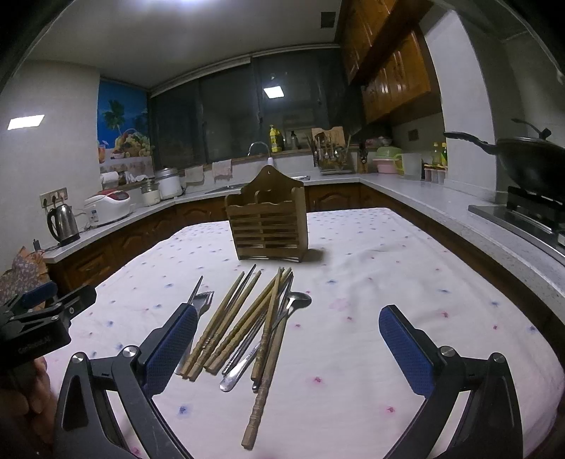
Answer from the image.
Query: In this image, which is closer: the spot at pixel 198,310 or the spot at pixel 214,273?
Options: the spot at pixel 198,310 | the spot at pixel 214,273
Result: the spot at pixel 198,310
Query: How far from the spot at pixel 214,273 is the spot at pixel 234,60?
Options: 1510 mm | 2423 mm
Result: 2423 mm
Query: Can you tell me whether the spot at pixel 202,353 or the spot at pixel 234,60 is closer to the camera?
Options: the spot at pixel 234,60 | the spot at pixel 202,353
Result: the spot at pixel 202,353
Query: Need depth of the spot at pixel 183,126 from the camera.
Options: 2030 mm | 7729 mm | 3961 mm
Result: 2030 mm
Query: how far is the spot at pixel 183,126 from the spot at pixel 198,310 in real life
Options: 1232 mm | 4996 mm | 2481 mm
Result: 2481 mm
